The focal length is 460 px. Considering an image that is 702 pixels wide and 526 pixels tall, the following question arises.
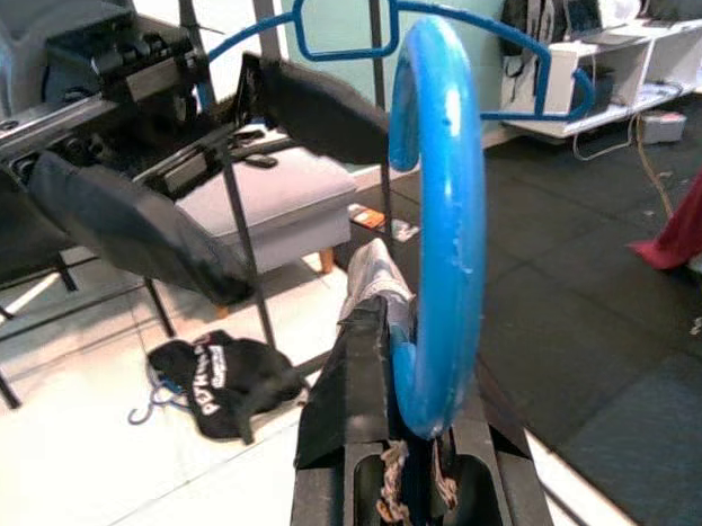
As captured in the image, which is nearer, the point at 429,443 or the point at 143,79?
the point at 429,443

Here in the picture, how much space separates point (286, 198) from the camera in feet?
3.798

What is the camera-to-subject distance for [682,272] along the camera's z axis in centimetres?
124.9

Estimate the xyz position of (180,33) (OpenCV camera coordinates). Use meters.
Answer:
(-0.059, -0.079, 0.155)

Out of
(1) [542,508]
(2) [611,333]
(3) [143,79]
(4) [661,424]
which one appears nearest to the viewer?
(1) [542,508]

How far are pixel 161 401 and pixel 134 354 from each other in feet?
0.702

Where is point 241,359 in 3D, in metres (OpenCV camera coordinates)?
(-0.267, 0.238, 1.110)

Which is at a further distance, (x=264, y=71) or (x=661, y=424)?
(x=661, y=424)

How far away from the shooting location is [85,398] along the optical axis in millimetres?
1129

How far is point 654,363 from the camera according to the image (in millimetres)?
1013

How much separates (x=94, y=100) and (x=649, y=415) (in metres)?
1.097

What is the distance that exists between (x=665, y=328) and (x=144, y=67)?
128.1cm

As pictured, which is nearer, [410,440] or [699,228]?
[410,440]

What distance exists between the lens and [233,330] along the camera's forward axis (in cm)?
126.9

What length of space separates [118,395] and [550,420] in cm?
100.8

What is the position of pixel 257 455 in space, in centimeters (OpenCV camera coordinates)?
(-19.6, 40.6, 95.2)

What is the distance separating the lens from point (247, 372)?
3.530ft

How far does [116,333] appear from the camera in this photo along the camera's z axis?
1312mm

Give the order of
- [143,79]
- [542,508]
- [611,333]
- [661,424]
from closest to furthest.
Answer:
[542,508]
[143,79]
[661,424]
[611,333]

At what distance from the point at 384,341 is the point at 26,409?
53.63 inches

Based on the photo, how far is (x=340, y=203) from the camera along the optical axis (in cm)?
124.4

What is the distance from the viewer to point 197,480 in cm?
92.5

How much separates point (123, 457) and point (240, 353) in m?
0.331
